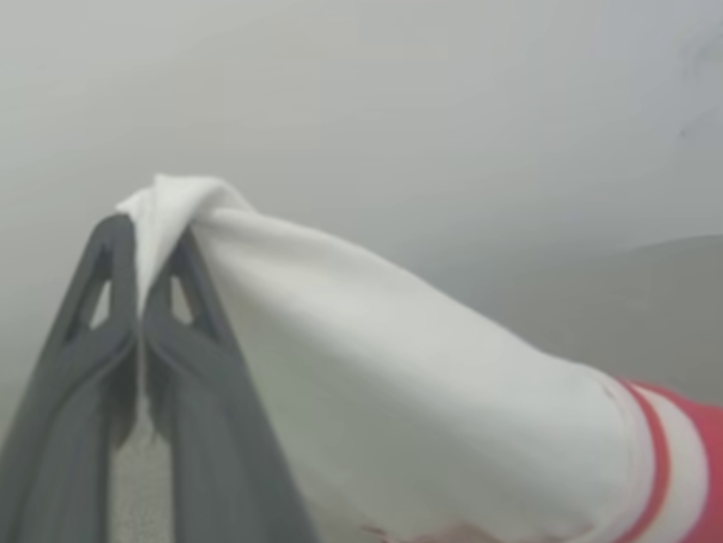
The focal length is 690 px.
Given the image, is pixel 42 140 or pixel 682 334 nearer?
pixel 42 140

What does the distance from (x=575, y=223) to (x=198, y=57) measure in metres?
0.46

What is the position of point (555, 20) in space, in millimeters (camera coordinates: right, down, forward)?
(165, -218, 637)

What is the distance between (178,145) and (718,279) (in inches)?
18.08

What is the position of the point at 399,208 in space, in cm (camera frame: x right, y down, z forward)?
(3.3, -6.1, 68.6)

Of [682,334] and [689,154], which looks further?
[689,154]

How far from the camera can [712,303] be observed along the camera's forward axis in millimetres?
620

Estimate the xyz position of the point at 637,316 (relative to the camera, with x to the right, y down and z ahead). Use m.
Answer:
(0.198, 0.031, 0.588)

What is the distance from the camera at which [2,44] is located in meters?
0.43

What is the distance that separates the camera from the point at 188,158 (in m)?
0.55

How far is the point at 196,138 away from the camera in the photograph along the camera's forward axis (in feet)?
1.79

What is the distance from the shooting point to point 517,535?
15.2 cm

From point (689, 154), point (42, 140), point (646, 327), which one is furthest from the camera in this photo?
point (689, 154)

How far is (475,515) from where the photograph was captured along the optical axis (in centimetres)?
15.0

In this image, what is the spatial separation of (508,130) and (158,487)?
473mm

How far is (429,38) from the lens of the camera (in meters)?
0.59

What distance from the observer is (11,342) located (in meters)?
0.58

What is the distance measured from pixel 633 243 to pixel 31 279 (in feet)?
2.13

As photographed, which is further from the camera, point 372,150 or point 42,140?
point 372,150

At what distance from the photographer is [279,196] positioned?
615 mm

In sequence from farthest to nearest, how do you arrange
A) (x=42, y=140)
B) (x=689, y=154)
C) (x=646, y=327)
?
(x=689, y=154)
(x=646, y=327)
(x=42, y=140)

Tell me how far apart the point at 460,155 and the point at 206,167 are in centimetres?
24.5

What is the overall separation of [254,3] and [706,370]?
15.84 inches
